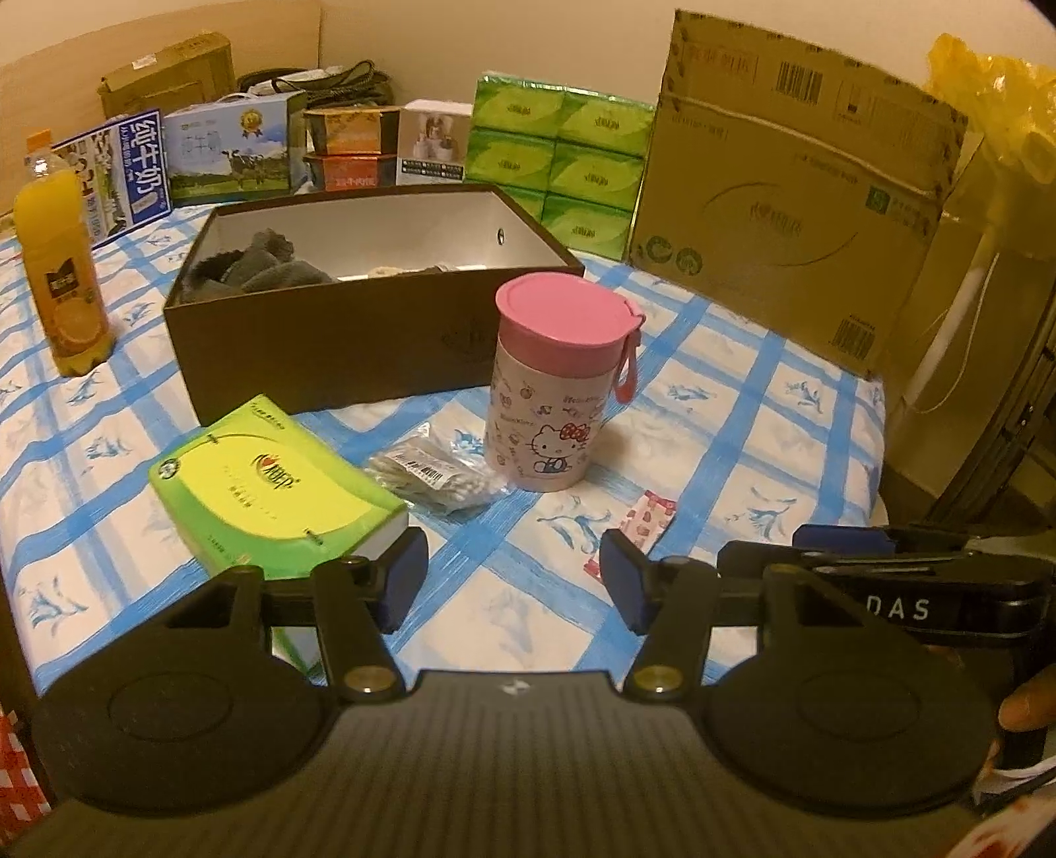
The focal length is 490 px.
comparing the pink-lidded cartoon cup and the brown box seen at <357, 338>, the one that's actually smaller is the pink-lidded cartoon cup.
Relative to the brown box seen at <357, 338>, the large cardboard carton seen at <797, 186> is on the right in the image.
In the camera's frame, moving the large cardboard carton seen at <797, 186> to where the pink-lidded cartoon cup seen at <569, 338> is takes 0.319 m left, 0.240 m down and 0.203 m back.
